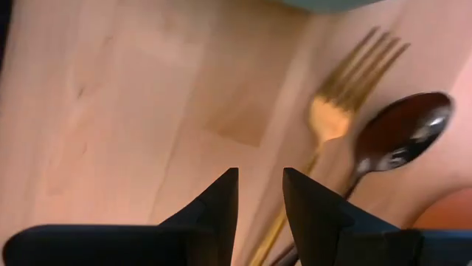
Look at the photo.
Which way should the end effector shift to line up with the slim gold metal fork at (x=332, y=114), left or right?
right

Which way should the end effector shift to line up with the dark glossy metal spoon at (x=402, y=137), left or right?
right

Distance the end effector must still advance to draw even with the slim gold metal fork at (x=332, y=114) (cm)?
approximately 3.8 cm

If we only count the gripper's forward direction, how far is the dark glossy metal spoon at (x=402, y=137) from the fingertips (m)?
approximately 0.030 m

